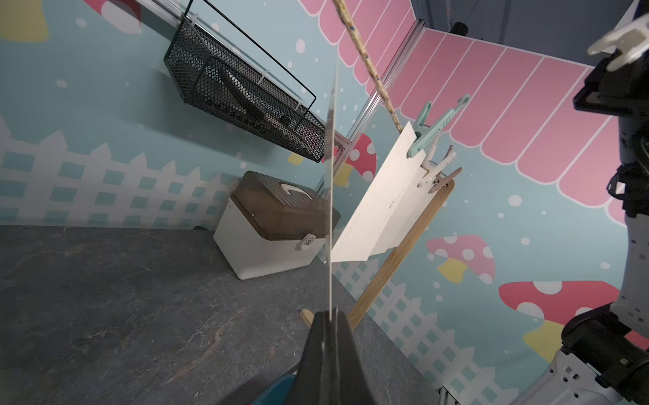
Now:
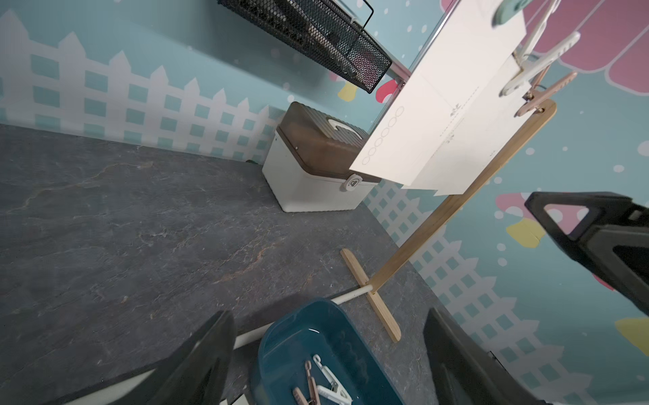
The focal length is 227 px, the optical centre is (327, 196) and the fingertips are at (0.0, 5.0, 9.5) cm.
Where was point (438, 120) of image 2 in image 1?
[382, 213]
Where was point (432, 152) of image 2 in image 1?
[381, 232]
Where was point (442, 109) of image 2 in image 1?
[384, 206]
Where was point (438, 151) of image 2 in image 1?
[384, 230]
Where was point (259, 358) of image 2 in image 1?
out of view
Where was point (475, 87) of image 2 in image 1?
[402, 189]
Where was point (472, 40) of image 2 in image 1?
[396, 167]
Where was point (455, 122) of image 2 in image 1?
[393, 210]
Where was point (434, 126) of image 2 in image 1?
[379, 216]
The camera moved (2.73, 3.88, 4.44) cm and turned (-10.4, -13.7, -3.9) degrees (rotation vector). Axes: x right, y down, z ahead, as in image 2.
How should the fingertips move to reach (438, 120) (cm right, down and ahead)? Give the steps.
Match in image 1: (382, 213)
Lens distortion: small, but non-square pixels can throw off triangulation
Depth: about 19.2 cm
Right of the camera: about 9.4 cm
Down from the camera: about -6.0 cm
Offset = (right, down, depth) - fingertips = (9.4, -6.0, 19.2) - (0.0, 5.0, 9.5) = (9.4, -11.0, 9.7) cm
Is that point where the fingertips would close? no
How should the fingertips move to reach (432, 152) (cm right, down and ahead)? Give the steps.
Match in image 1: (381, 232)
Lens distortion: small, but non-square pixels can throw off triangulation
Depth: about 22.1 cm
Right of the camera: about 10.3 cm
Down from the camera: about -4.0 cm
Offset = (right, down, depth) - fingertips = (10.3, -4.0, 22.1) - (0.0, 5.0, 9.5) = (10.3, -9.0, 12.6) cm
Is that point where the fingertips would close? no
